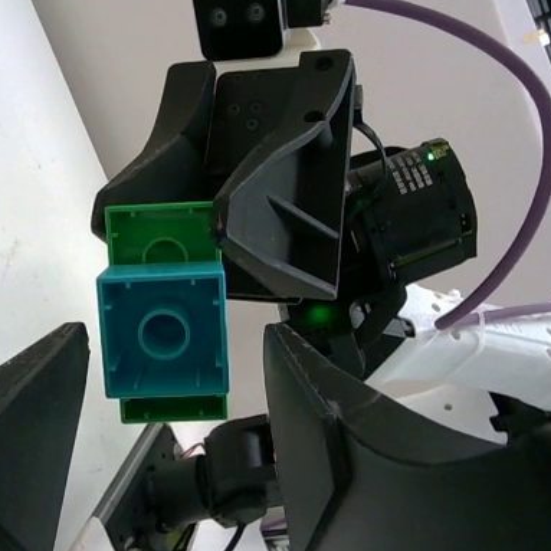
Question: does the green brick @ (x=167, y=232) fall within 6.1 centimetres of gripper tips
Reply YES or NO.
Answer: YES

